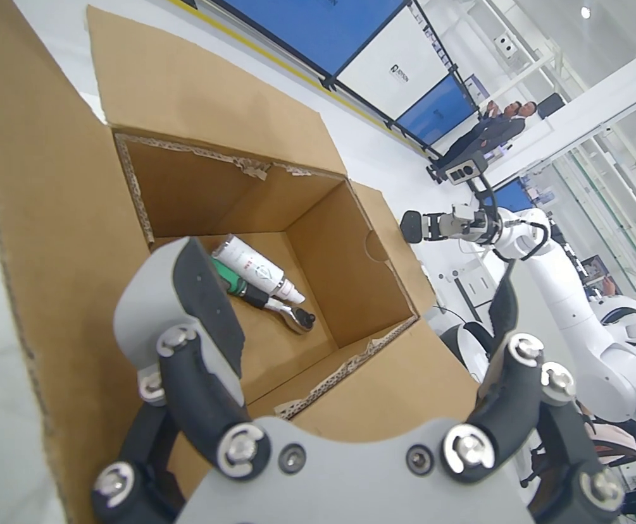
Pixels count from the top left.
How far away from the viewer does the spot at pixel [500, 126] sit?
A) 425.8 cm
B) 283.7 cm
A) 425.8 cm
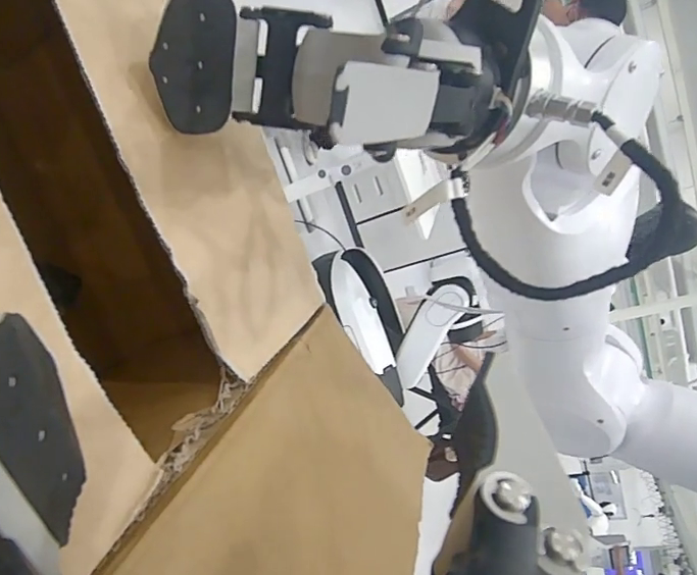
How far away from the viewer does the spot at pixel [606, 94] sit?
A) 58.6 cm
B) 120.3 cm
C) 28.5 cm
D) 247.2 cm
C) 28.5 cm
